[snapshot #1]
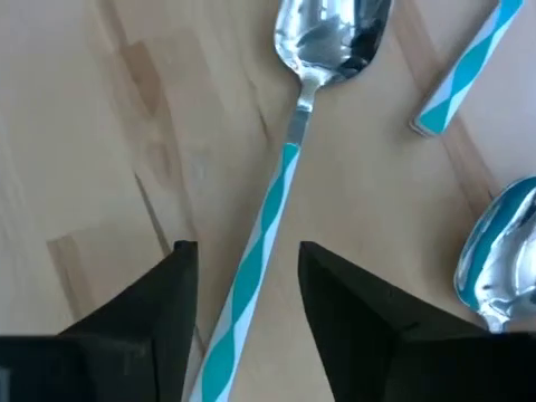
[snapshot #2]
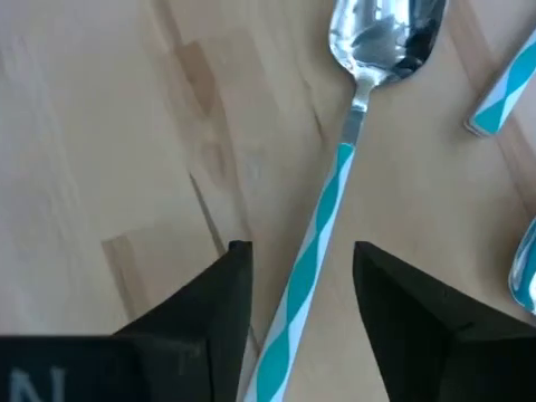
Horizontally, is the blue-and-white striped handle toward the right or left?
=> right
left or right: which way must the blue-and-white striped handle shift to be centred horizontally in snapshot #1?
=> left
